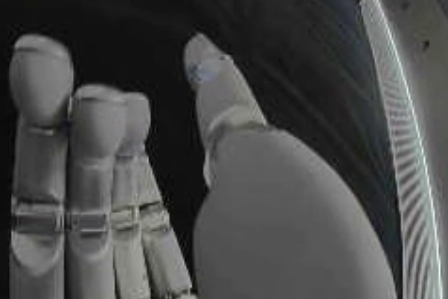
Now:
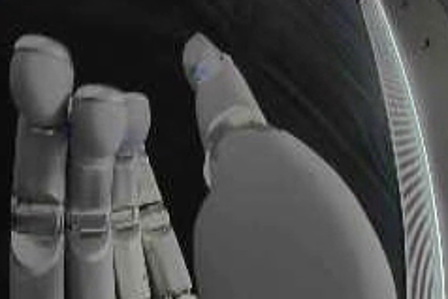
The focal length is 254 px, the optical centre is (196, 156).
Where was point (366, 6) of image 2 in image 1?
[365, 7]
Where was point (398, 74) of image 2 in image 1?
[397, 75]
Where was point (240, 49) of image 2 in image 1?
[240, 50]
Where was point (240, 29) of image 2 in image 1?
[239, 29]
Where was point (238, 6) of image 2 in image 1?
[238, 6]
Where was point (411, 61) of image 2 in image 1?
[410, 62]
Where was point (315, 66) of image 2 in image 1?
[314, 67]
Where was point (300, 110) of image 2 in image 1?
[299, 110]
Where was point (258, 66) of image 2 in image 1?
[258, 67]
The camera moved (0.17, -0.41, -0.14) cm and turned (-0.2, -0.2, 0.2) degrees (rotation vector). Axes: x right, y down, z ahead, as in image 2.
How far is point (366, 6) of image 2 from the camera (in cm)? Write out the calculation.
Same point in image 1: (365, 7)
Lens distortion: too large to triangulate
Depth ≈ 218.7 cm
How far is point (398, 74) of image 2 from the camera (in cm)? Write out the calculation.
Same point in image 1: (397, 75)
Lens distortion: too large to triangulate
Depth ≈ 164.7 cm
